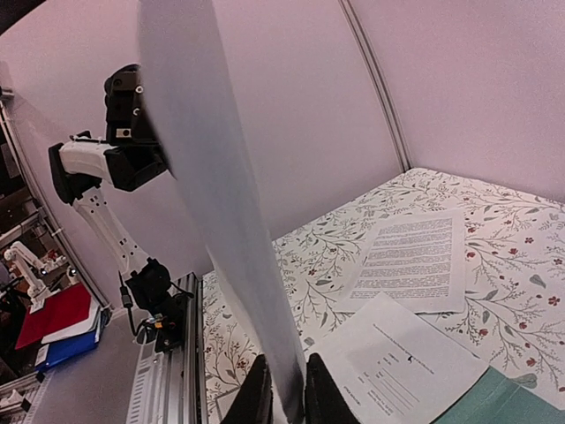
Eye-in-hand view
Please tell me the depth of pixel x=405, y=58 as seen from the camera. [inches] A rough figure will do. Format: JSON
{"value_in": 26}
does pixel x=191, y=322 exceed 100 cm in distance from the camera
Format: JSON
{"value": false}
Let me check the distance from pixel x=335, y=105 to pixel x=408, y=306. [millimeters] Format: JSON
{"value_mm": 602}
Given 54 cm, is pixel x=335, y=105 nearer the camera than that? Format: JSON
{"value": false}
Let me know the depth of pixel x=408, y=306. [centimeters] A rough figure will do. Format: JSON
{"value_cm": 40}
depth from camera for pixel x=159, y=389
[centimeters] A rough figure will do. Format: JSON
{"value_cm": 42}
